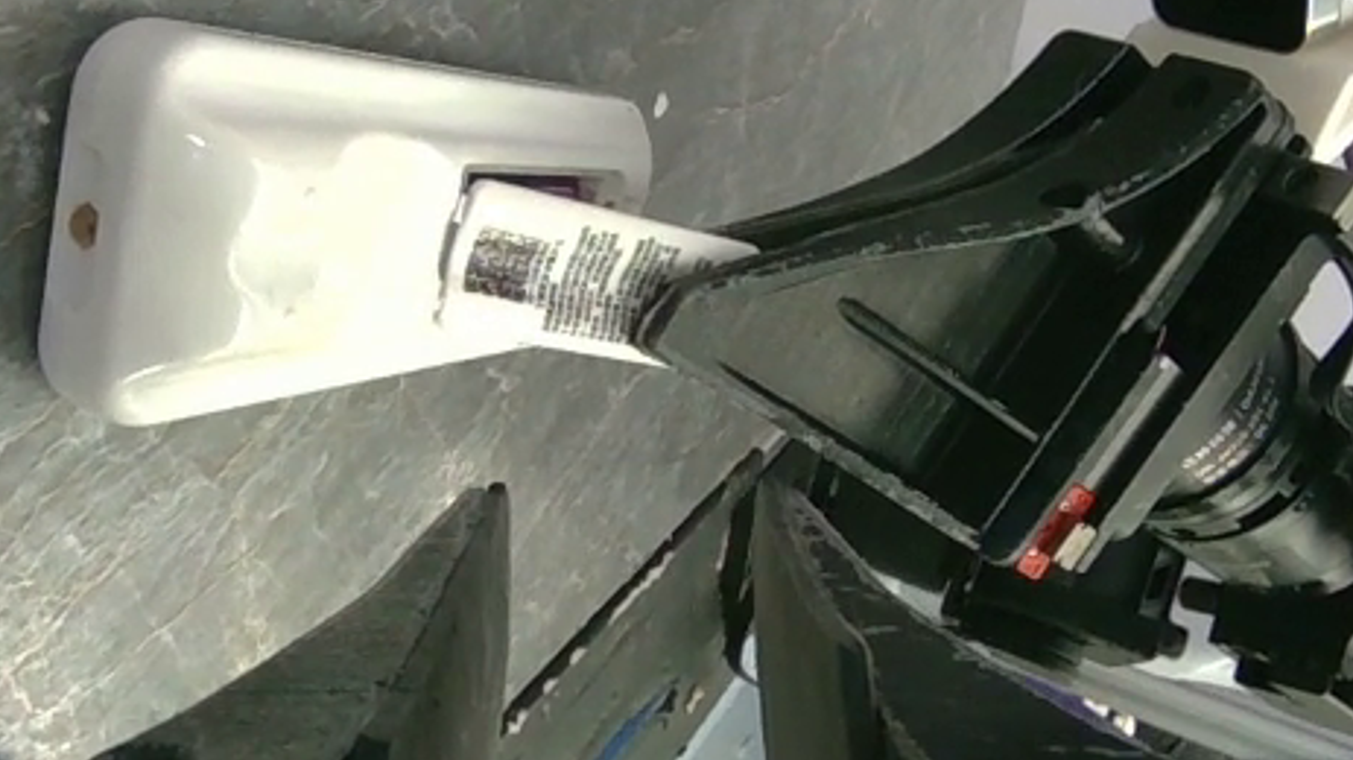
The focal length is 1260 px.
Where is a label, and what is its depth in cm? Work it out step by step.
Location: (562, 264)
Edges: (575, 353), (610, 211)
Size in pixels = √((610 - 575)² + (353 - 211)²) = 146 px
Actual size ≈ 2.4 cm
Depth = focal length × actual size / size in pixels = 1260 × 2.4 / 146 = 20.7 cm
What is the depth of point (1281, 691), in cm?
32.4
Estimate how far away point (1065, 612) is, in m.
0.474
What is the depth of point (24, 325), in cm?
15.1
